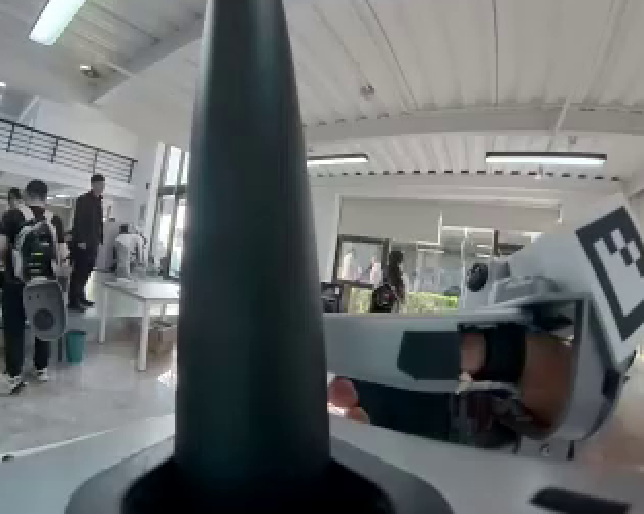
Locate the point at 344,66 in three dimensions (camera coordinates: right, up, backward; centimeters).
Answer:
(24.3, 156.6, -238.6)

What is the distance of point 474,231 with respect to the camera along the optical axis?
15.869 ft

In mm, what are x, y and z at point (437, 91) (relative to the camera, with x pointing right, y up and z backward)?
(1069, 1445, -2601)

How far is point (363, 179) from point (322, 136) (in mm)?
1974

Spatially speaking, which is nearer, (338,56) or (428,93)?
(338,56)

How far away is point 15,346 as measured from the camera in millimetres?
1544

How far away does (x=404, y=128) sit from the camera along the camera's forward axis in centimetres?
308.9

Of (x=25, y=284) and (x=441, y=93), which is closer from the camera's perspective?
(x=25, y=284)

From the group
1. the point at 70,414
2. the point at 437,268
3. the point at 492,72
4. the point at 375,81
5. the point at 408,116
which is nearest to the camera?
the point at 70,414

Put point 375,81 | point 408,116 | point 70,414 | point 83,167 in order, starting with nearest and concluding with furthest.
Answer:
point 70,414 → point 375,81 → point 408,116 → point 83,167

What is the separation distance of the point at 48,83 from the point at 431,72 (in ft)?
11.606

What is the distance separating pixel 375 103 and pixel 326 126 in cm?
72.3

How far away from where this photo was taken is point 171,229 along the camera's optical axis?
23.231 ft

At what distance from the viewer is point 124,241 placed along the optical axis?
599.8cm

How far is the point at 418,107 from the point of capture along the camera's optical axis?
293.8 cm

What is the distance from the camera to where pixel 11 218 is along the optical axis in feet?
4.822

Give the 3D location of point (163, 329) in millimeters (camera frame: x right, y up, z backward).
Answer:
(-1809, -869, -3230)

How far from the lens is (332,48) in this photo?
2146mm

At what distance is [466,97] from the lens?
8.590 ft

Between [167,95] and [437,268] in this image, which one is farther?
[437,268]

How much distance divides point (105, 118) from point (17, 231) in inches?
75.54

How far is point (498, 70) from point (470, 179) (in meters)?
2.594

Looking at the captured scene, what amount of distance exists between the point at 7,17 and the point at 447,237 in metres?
5.953
